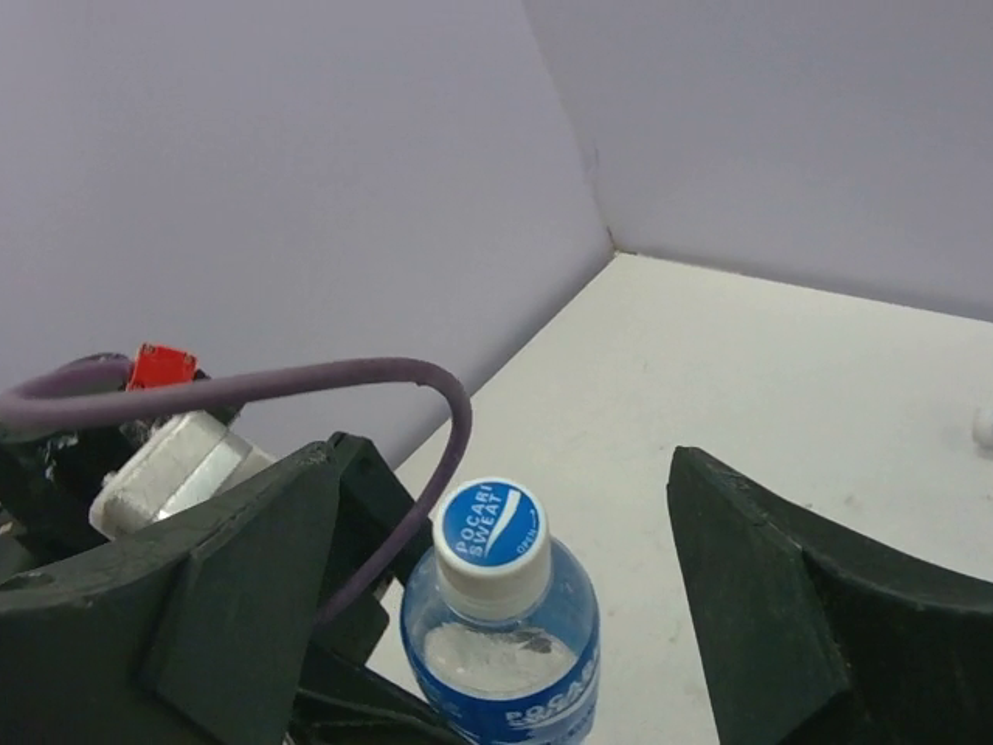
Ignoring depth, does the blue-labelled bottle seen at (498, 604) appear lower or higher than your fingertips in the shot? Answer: lower
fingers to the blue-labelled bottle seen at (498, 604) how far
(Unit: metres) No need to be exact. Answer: ~0.05 m
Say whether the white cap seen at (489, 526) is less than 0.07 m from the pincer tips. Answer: yes
